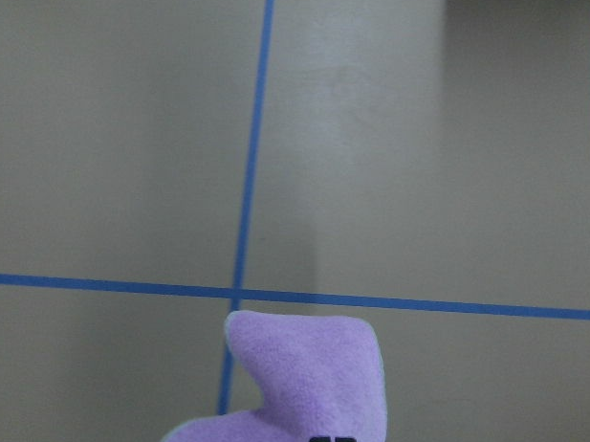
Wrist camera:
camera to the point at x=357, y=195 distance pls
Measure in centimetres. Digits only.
47.0
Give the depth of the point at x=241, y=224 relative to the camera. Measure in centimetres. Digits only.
45.6
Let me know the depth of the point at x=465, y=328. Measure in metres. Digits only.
0.447
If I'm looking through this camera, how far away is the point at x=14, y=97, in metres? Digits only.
0.471
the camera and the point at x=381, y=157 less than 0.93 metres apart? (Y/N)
Y.
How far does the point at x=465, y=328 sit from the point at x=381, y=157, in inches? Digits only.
7.8
